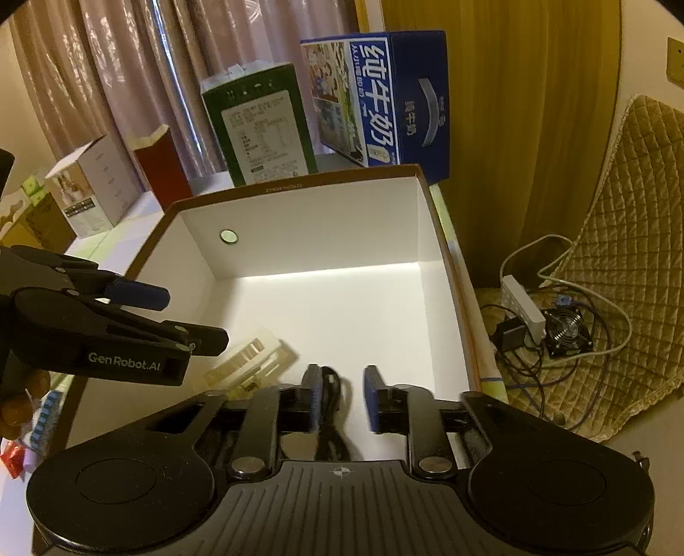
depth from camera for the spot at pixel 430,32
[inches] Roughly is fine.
11in
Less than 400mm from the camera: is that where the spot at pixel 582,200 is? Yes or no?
No
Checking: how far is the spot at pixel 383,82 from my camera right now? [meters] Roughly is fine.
0.32m
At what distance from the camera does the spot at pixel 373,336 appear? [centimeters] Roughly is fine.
28cm
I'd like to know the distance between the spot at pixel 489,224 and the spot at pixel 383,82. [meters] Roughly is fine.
0.44m
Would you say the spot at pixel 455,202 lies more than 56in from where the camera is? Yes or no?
No
